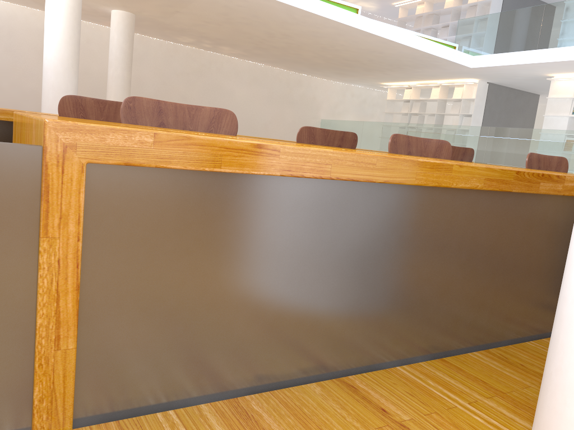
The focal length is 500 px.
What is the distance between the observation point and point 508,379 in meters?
0.98

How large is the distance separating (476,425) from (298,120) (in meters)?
12.9

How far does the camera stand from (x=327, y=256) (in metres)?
0.86

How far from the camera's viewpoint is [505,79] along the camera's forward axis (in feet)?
33.8

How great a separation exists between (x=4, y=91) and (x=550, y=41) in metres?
10.1

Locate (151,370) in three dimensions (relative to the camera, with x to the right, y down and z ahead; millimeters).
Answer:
(-199, 229, 729)

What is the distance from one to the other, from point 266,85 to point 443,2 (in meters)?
4.79

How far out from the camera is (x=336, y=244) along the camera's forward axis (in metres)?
0.86

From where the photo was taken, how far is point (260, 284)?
798 millimetres

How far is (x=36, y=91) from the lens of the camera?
10.1 m

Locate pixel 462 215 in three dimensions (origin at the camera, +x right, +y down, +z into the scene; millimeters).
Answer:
(358, 1, 1017)

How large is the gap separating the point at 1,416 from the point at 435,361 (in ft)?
2.56

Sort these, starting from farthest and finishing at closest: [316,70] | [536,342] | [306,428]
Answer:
[316,70], [536,342], [306,428]

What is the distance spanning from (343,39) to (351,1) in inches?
185

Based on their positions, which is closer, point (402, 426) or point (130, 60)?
point (402, 426)

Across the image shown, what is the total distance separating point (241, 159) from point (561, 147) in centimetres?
315

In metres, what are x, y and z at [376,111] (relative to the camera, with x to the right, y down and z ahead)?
(2.64, -3.08, 14.70)

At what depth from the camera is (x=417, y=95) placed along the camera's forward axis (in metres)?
12.5

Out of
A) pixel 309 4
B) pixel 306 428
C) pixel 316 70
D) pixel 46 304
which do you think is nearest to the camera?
pixel 46 304

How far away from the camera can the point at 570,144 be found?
3.20 metres

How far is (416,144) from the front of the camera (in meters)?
2.21

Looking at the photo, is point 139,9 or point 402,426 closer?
point 402,426
